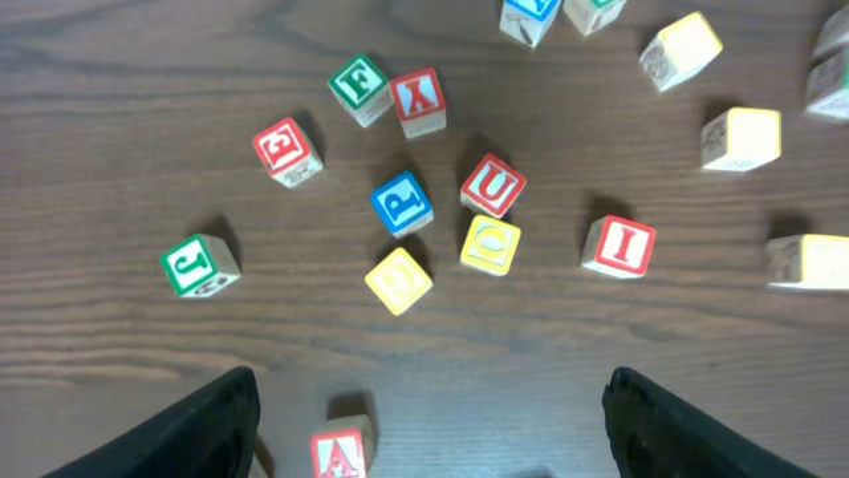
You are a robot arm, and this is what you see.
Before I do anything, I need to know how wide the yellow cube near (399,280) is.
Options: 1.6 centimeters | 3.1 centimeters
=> 3.1 centimeters
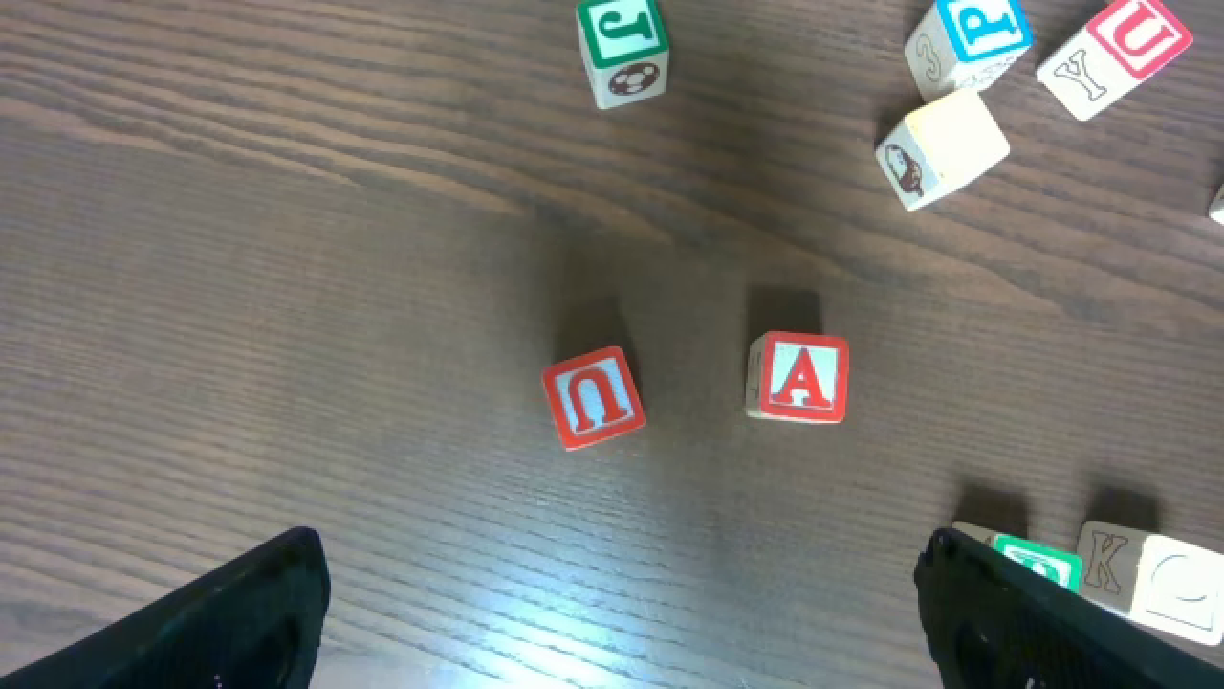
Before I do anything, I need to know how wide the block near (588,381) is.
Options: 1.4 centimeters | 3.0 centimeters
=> 3.0 centimeters
